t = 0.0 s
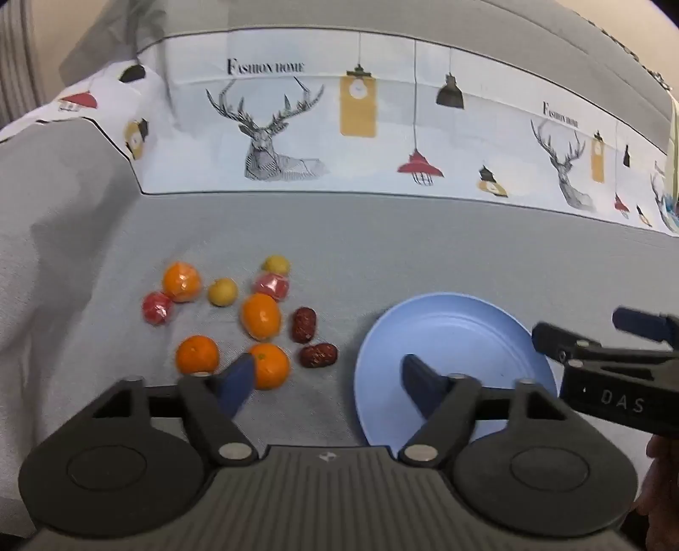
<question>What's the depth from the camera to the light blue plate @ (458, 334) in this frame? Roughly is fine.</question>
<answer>About 11 inches</answer>
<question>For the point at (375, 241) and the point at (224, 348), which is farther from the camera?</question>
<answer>The point at (375, 241)</answer>
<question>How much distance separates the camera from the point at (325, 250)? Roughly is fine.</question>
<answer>About 14 inches</answer>
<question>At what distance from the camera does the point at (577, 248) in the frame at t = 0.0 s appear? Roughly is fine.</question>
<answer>About 16 inches</answer>
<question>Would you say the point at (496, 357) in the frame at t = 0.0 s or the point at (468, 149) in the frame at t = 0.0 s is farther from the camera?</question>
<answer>The point at (468, 149) in the frame at t = 0.0 s</answer>
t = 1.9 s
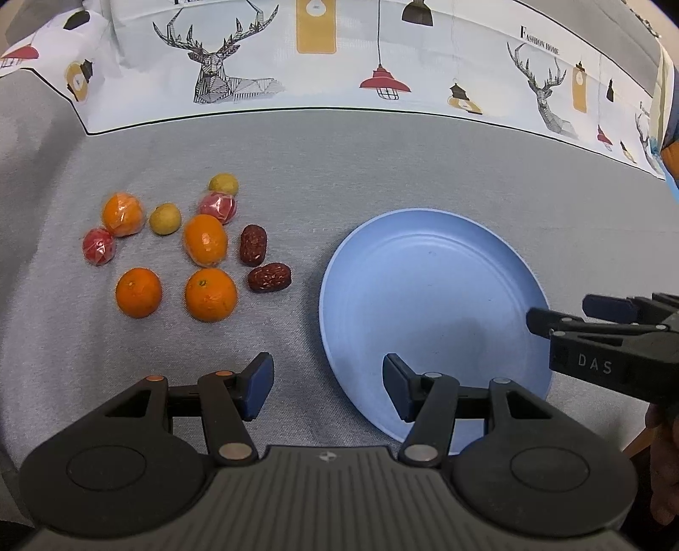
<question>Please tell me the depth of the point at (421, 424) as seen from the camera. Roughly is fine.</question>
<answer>About 3 inches</answer>
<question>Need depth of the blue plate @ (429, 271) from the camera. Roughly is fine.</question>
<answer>About 10 inches</answer>
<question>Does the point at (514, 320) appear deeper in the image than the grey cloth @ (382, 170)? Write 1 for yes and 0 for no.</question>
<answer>0</answer>
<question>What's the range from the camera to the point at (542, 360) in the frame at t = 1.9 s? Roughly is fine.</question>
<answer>About 9 inches</answer>
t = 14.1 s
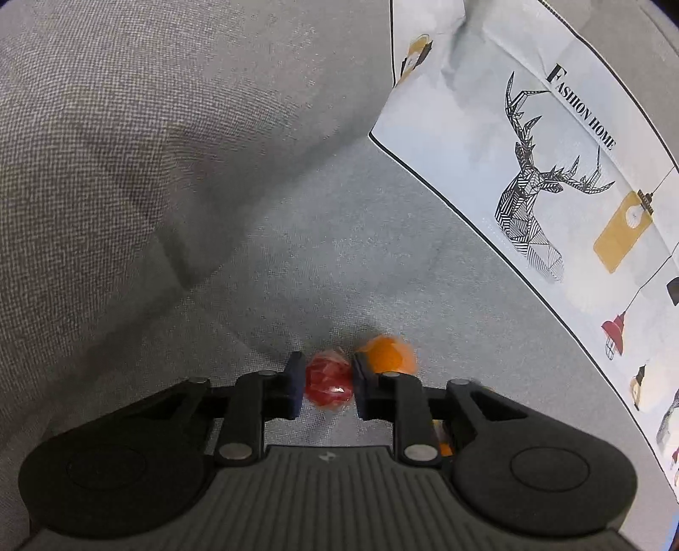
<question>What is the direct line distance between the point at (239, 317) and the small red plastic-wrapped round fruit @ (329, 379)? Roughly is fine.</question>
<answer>About 3 inches</answer>
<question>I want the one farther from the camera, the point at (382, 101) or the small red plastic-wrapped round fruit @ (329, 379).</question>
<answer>The point at (382, 101)</answer>
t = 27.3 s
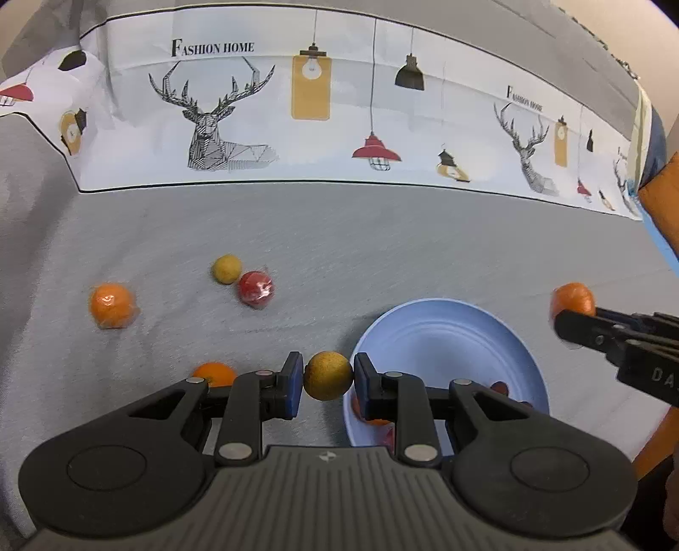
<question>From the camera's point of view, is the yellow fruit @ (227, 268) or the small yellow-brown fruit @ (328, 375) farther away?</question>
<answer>The yellow fruit</answer>
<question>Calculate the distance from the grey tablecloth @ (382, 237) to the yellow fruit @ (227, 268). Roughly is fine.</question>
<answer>About 7 inches</answer>
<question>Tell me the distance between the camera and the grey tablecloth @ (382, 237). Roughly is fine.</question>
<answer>About 14 inches</answer>
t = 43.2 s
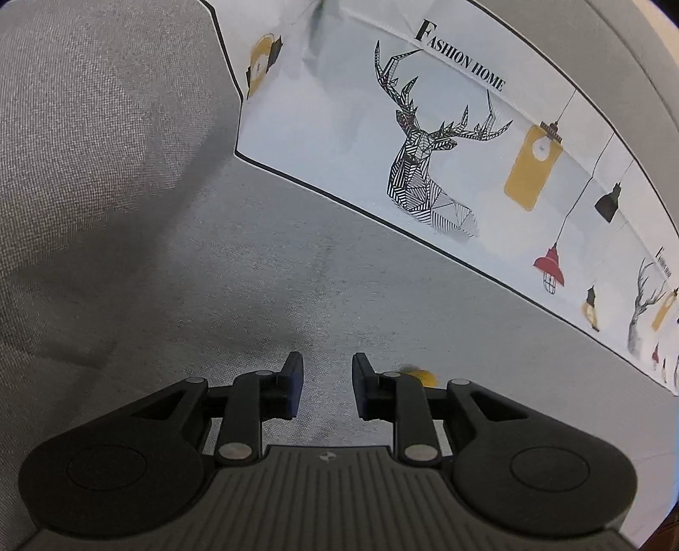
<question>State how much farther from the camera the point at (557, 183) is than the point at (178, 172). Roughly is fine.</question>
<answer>About 7 inches</answer>
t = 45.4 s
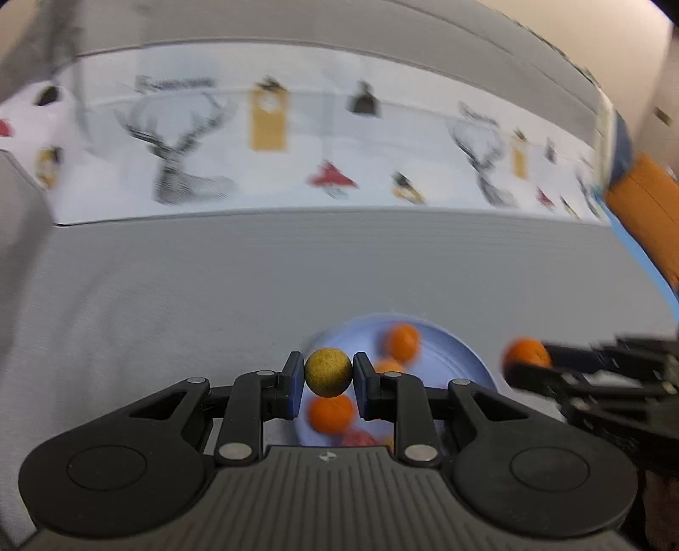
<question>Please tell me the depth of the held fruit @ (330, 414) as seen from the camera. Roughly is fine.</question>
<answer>About 9 inches</answer>
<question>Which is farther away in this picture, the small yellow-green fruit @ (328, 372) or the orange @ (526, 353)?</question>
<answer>The orange</answer>
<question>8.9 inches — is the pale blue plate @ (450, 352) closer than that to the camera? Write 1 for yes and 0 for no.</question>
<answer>0</answer>
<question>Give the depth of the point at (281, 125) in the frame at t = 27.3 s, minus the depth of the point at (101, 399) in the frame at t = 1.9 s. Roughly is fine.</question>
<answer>10 inches</answer>
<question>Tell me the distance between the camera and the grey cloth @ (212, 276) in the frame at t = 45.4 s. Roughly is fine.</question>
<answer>About 13 inches</answer>
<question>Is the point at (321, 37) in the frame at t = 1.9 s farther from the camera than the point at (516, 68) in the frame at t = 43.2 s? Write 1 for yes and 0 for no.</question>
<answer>1</answer>
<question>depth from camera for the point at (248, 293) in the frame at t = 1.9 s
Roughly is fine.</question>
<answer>About 9 inches</answer>
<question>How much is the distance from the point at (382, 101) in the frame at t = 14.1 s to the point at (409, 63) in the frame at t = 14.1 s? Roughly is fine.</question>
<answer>About 2 inches</answer>
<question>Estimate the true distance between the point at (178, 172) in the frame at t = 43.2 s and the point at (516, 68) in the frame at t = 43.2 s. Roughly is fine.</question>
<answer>About 15 inches</answer>
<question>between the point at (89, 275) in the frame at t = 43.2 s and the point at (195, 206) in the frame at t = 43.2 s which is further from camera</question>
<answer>The point at (195, 206) in the frame at t = 43.2 s</answer>
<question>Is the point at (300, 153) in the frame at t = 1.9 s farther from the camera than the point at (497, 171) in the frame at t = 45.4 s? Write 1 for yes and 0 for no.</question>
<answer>0</answer>
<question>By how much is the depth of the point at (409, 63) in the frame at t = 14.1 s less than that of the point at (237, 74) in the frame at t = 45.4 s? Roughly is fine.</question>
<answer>8 inches</answer>
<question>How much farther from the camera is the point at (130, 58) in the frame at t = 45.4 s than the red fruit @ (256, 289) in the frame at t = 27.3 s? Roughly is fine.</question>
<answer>2 inches</answer>
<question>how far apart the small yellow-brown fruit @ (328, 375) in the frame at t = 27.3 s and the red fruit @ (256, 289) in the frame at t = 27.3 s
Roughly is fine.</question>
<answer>About 6 inches</answer>
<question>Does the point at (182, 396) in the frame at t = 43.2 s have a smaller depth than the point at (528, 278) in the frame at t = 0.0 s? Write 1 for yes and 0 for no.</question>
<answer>1</answer>
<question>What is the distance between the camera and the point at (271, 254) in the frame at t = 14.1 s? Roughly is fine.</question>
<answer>About 8 inches</answer>
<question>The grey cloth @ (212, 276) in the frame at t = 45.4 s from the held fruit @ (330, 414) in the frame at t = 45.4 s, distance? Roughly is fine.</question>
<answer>About 8 inches</answer>
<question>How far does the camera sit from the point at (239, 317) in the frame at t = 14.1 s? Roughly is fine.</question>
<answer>About 7 inches</answer>
